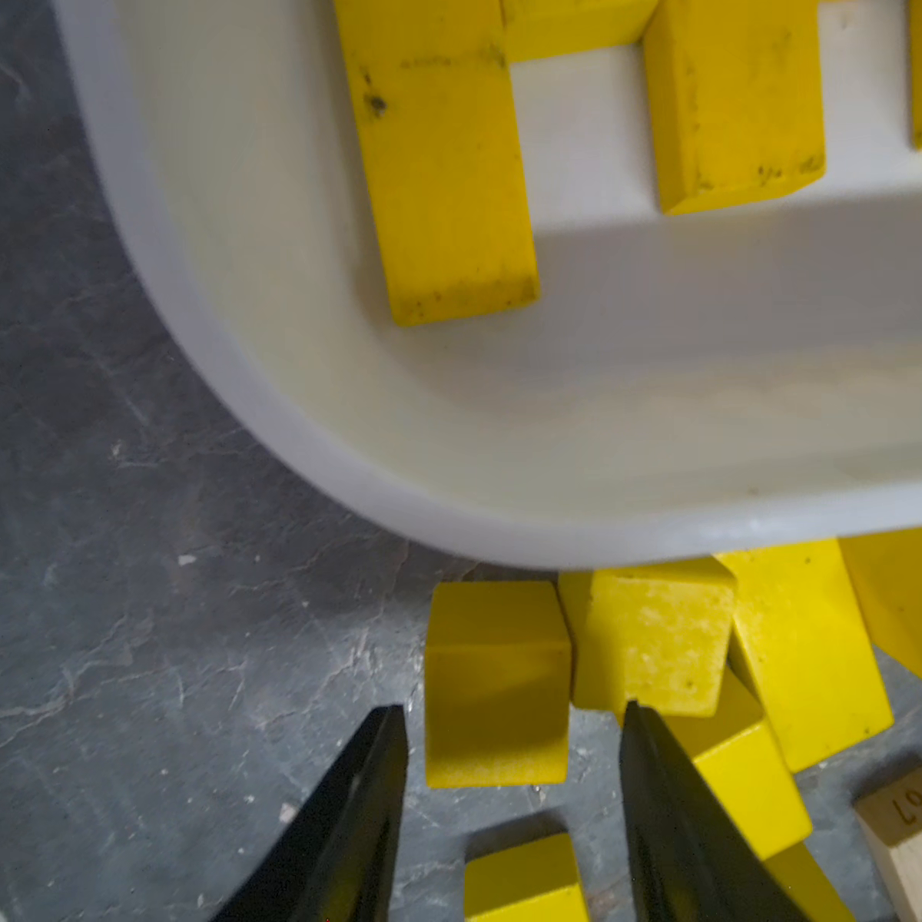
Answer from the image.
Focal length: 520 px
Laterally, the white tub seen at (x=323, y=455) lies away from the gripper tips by 2.0 cm to the left.
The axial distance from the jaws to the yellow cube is 0.8 cm.
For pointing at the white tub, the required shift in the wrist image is up.
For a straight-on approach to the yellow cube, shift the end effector 0.2 cm to the left and 0.3 cm up.
